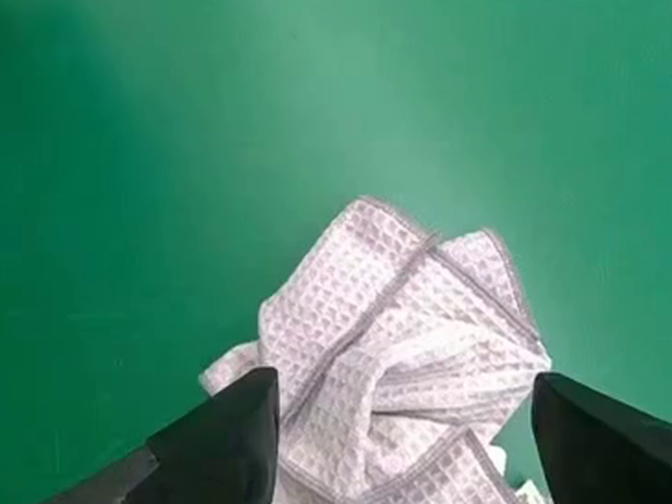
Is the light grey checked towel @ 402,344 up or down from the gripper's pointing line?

down

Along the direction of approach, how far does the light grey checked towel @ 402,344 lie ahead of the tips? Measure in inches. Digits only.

6.0

